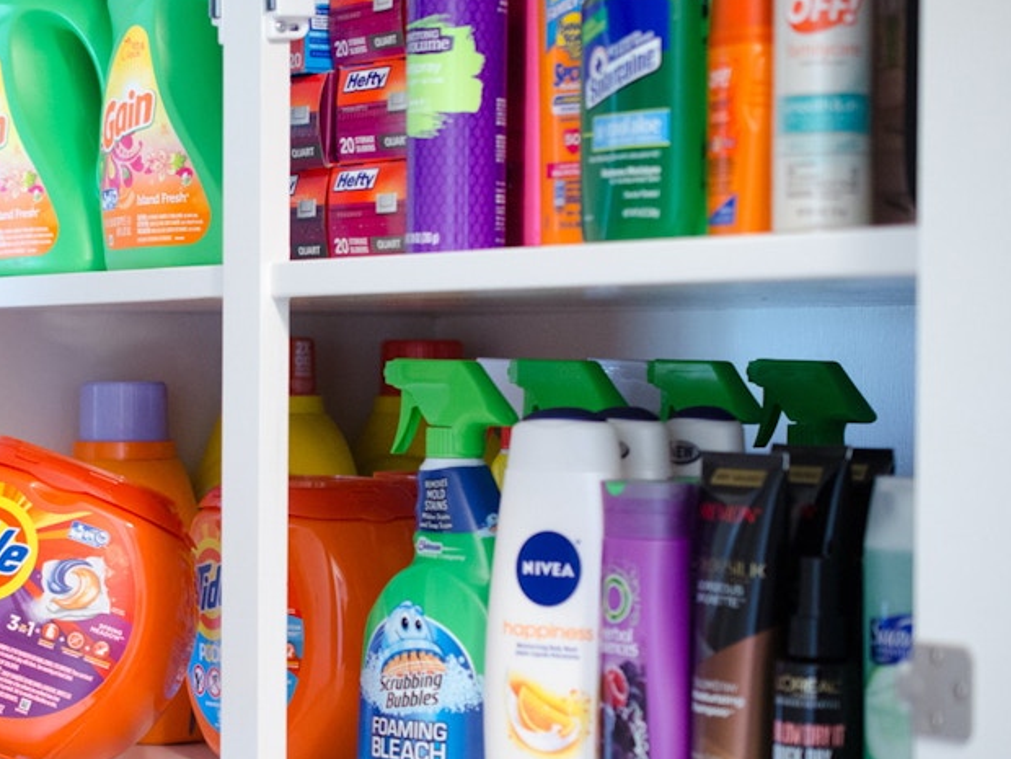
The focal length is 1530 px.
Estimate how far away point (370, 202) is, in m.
1.238
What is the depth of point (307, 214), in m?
1.286
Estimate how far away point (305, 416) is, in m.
1.565
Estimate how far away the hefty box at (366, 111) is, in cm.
125.0
